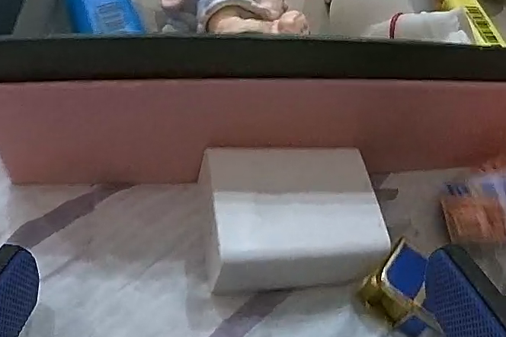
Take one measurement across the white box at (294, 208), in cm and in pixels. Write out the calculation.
Physical span: about 4.0 cm
Edges: (289, 149), (301, 287)
Span in pixels = sqrt((301 - 289)^2 + (287 - 149)^2) = 139 px
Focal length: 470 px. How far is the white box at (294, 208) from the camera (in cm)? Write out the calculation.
Depth = focal length * physical span / span in pixels = 470 * 4.0 / 139 = 13.5 cm
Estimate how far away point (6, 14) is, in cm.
12.3
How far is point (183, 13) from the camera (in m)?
0.17
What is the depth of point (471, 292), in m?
0.08
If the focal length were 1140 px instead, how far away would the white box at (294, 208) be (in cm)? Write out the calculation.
Depth = focal length * physical span / span in pixels = 1140 * 4.0 / 139 = 32.8 cm
